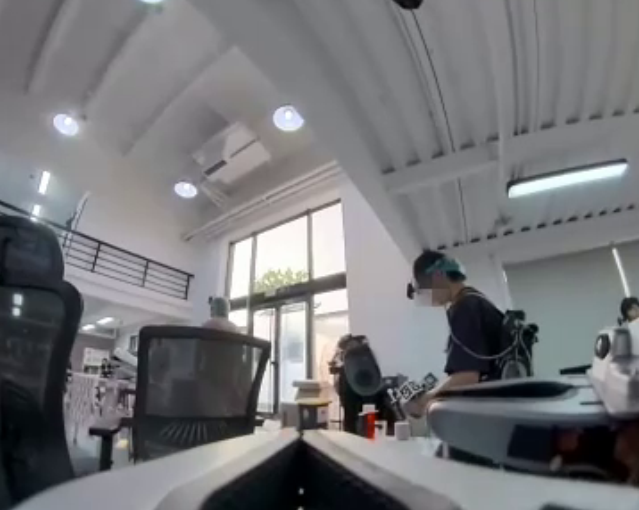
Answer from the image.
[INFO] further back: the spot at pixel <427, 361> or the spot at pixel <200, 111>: the spot at pixel <200, 111>
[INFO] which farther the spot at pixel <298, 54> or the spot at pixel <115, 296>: the spot at pixel <115, 296>
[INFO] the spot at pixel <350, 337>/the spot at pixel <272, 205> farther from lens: the spot at pixel <272, 205>
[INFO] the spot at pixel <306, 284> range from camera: 16.5 feet
